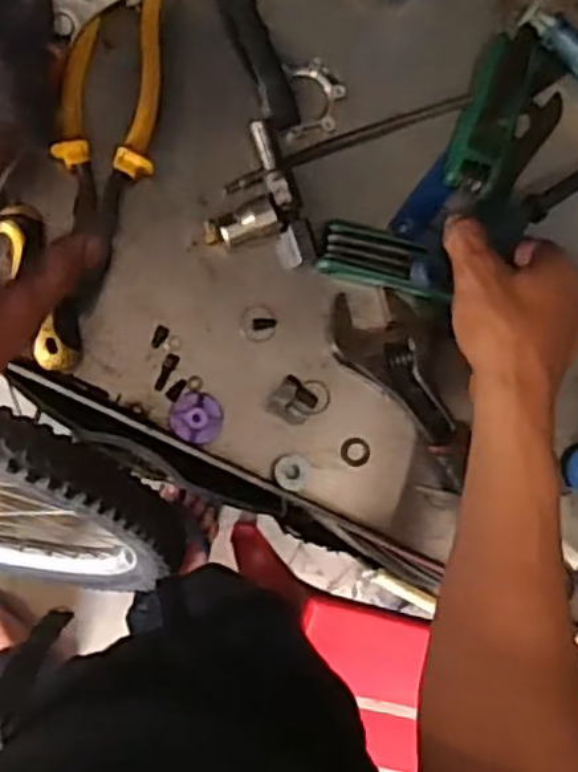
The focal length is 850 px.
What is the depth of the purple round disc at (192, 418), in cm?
54.9
